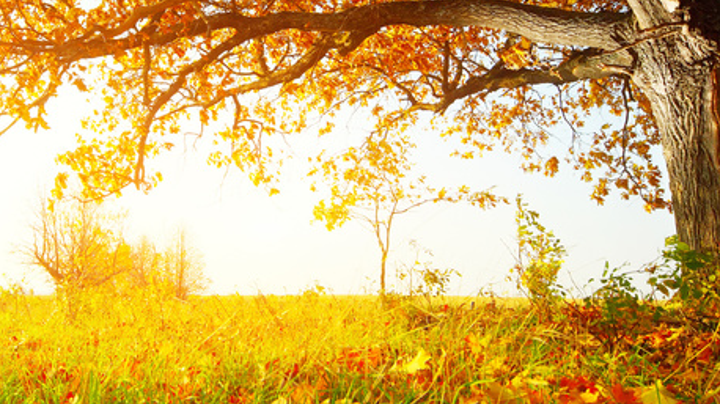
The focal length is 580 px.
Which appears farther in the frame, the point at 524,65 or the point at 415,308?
the point at 524,65

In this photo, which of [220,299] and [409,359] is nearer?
[409,359]

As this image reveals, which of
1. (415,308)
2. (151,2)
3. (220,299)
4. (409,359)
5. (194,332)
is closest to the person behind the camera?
(409,359)

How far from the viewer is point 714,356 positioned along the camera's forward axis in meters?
3.69

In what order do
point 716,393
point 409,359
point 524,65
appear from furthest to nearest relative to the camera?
1. point 524,65
2. point 409,359
3. point 716,393

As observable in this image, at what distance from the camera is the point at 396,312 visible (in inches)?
216

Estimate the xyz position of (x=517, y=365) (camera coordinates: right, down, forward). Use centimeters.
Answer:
(88, 92, 343)

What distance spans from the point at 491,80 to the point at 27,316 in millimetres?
7934

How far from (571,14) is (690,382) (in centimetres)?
463

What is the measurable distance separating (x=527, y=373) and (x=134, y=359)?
2.12 m

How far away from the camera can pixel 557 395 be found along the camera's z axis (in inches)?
102

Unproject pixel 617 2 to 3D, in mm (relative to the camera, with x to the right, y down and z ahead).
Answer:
(4197, -3292, 9713)

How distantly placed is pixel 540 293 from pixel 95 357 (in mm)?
3314

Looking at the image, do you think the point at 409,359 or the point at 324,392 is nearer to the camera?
the point at 324,392

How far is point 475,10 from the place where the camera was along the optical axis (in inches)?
269

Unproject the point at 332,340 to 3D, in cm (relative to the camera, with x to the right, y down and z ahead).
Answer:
(-19, 91, 391)

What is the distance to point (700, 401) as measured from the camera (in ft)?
8.54

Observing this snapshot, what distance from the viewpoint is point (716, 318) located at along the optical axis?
3807mm

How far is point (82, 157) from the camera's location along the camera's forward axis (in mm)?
7683

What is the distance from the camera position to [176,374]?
302cm

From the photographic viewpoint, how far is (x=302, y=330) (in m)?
4.26

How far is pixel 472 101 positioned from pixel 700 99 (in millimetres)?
5976

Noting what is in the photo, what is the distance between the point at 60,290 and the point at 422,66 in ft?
22.0
